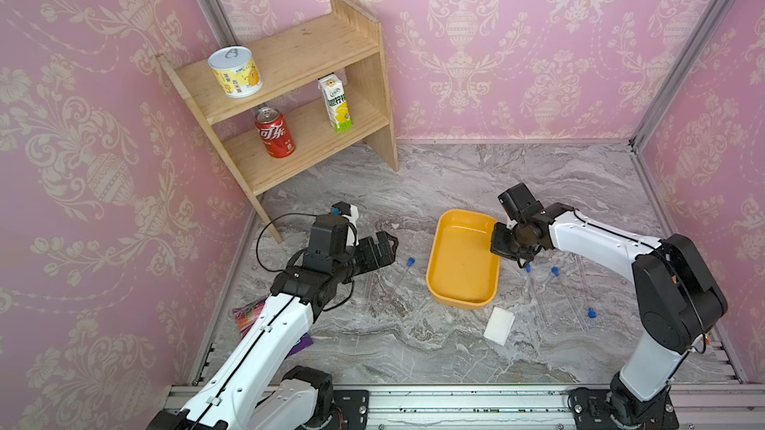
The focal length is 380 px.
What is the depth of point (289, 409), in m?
0.57
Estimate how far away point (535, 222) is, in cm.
68.6
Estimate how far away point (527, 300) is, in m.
0.90
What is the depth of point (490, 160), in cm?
118.9
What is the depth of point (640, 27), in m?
0.96
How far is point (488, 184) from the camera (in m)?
1.13
